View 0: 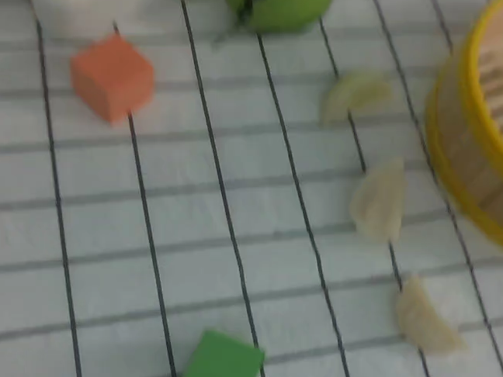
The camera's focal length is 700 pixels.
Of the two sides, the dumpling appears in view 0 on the right.
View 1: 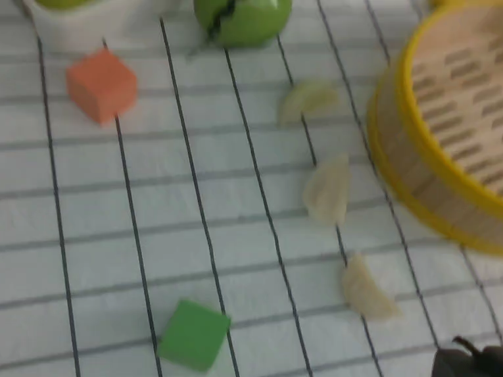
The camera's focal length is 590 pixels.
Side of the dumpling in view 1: right.
